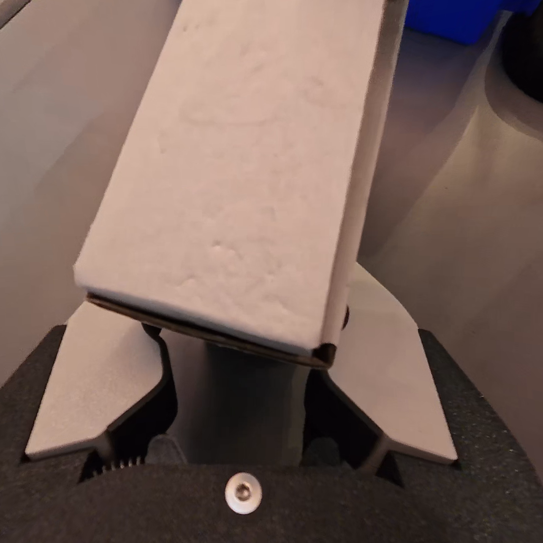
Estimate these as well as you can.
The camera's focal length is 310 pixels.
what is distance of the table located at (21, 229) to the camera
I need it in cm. 17.9cm
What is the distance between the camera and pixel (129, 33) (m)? 0.243m
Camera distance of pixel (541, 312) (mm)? 167mm
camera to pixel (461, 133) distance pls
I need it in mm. 208mm
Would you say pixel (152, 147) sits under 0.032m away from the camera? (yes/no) No
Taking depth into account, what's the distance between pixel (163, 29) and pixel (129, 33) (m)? 0.028m
